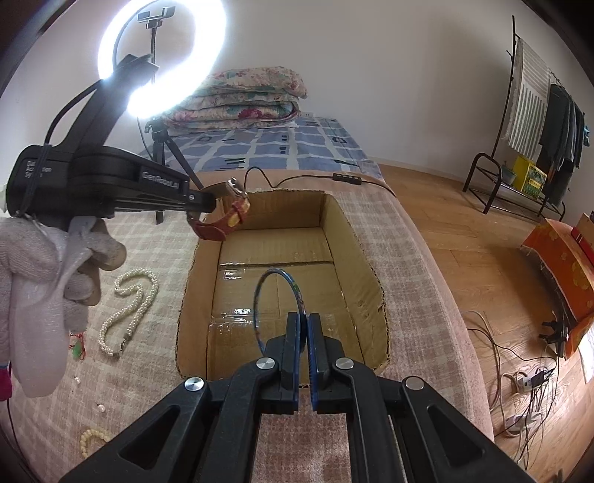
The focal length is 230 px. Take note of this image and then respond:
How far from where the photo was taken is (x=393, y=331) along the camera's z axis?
9.38 inches

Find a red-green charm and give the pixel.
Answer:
(77, 347)

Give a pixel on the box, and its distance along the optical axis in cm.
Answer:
[371, 297], 21.6 cm

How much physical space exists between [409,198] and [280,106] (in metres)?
0.88

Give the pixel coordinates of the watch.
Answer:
(230, 211)

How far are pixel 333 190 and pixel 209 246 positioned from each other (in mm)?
305

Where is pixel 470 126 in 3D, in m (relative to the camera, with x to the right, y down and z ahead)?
(1.396, -1.073, 1.225)

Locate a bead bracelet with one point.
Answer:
(91, 438)

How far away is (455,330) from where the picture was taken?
0.23 metres

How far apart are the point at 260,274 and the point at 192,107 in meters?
1.06

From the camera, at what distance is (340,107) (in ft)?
4.27

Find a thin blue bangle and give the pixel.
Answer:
[276,297]

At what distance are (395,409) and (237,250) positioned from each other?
0.29 m

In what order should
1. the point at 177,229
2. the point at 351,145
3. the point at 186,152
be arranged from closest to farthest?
the point at 177,229, the point at 186,152, the point at 351,145

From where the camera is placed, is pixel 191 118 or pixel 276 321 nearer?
pixel 276 321

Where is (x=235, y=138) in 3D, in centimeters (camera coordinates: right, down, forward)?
(-26.3, -49.5, 83.0)

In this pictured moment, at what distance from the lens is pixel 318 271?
29.7cm

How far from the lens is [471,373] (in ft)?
0.61

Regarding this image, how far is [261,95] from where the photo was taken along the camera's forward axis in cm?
85.9

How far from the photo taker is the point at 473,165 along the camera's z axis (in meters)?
1.25

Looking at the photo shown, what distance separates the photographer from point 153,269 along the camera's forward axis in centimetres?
28.8

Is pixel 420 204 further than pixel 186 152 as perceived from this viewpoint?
Yes
